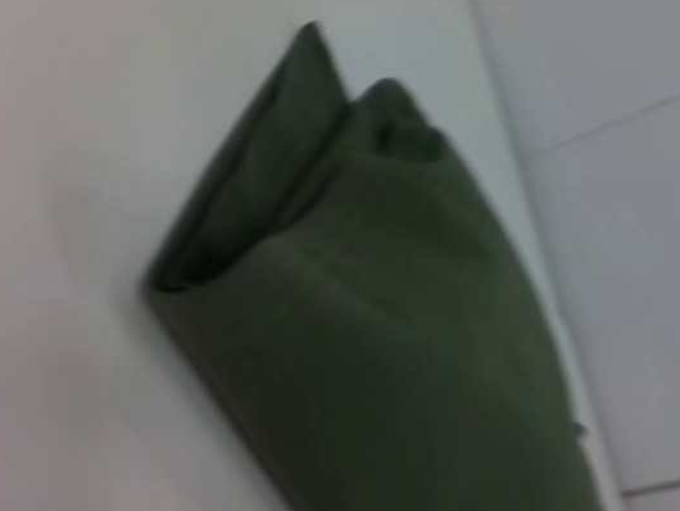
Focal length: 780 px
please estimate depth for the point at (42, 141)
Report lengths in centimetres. Approx. 19.8 centimetres.
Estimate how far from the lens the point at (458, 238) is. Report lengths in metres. Approx. 0.313 metres.
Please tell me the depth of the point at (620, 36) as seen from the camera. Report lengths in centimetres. Approx. 94.7 centimetres.
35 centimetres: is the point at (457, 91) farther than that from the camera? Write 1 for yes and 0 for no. 1
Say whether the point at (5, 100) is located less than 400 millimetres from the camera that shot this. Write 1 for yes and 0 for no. 1
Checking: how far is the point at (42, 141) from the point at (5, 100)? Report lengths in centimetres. Approx. 1.3 centimetres.
